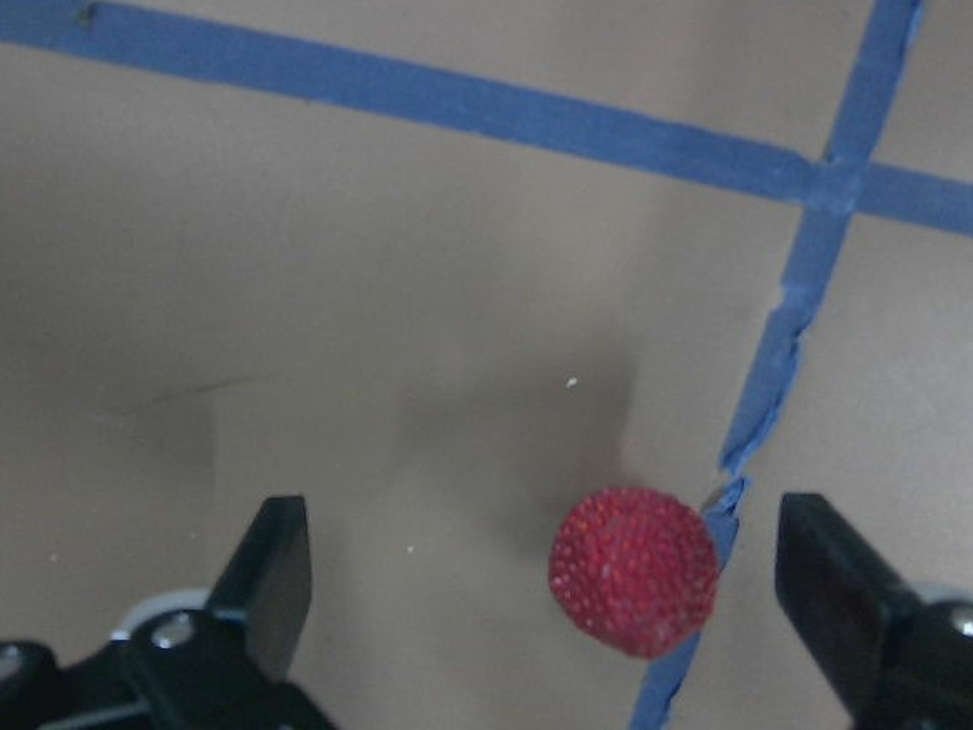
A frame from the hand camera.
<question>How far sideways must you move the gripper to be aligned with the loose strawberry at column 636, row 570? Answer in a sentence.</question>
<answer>To be in line with the loose strawberry at column 636, row 570, the fingertips should slide 1.7cm right.</answer>
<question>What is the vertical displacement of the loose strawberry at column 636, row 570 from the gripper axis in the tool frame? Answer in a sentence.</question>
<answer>Looking through the wrist camera, the vertical separation between the gripper's forward line and the loose strawberry at column 636, row 570 is 0.3cm down.</answer>
